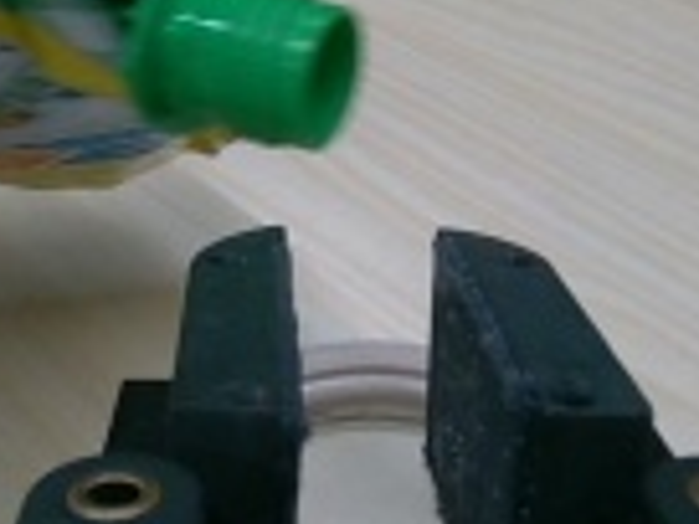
Operator: How far off is the surface at (588, 64) from the surface at (120, 362) in cm? A rough figure will do.
Robot: 20 cm
Operator: Need depth of the surface at (619, 485) from the camera. Give it in cm. A rough figure will do.
Robot: 8 cm
Operator: What's the length of the vector from the surface at (197, 500) to the surface at (418, 259) in cm? A rough figure will do.
Robot: 25 cm
